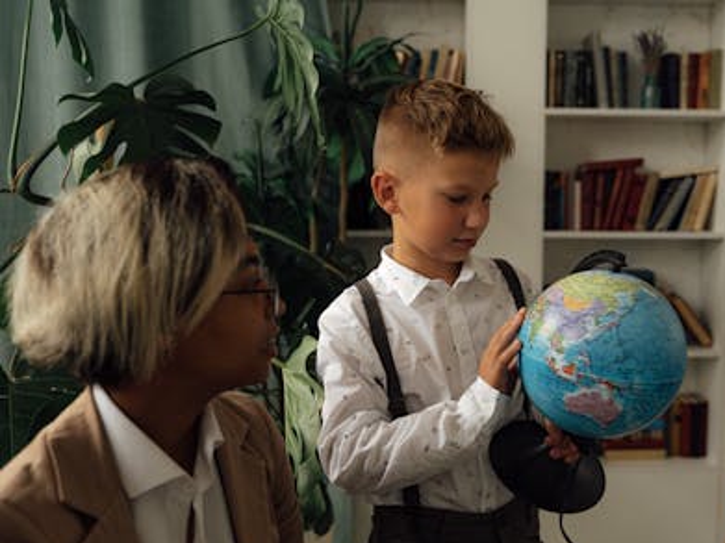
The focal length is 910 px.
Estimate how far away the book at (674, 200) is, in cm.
369.9
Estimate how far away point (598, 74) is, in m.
3.631
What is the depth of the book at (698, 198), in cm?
368.8
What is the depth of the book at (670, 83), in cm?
369.5
